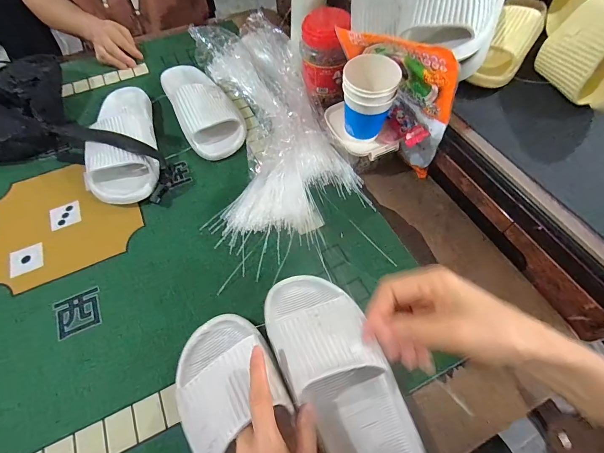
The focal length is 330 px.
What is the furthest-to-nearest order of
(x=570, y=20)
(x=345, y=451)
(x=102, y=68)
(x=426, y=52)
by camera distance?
(x=102, y=68) → (x=570, y=20) → (x=426, y=52) → (x=345, y=451)

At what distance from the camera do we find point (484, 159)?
430 millimetres

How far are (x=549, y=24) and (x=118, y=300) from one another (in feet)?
2.622

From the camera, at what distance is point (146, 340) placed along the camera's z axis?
41.6 centimetres

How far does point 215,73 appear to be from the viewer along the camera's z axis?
62.2 centimetres

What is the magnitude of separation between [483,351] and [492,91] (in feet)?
1.304

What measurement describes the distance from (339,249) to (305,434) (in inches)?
9.14

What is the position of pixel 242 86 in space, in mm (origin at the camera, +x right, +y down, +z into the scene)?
(-113, -266, 614)

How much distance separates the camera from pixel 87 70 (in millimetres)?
688

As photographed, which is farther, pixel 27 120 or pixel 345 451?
pixel 27 120

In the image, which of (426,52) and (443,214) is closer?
(426,52)

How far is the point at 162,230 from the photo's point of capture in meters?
0.487

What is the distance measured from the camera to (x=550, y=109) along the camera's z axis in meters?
0.450

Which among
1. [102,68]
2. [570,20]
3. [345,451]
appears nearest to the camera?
[345,451]

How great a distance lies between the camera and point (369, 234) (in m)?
0.468

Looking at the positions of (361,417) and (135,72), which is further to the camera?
(135,72)

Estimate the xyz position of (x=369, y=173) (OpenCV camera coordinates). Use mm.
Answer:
(110, -87, 527)

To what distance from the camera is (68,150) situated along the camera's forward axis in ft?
1.919

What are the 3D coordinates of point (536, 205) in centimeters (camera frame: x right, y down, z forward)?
(27.8, -2.6, 38.7)

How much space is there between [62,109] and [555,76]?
0.851 m

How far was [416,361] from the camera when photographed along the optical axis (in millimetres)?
249

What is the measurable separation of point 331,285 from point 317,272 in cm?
4.2

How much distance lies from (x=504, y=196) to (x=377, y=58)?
24.5cm
